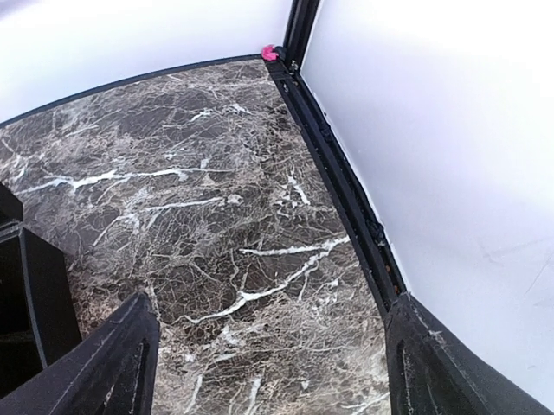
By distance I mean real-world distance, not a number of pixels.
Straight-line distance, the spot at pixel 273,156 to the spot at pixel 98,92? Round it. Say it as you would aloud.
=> Twenty-seven centimetres.
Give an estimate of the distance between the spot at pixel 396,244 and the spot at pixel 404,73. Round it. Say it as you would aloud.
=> Twenty-one centimetres.
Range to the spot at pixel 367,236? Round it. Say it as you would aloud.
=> Thirty-three centimetres.
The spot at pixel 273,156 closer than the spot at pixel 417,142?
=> No.
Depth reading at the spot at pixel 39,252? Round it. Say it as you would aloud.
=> Twenty-one centimetres.
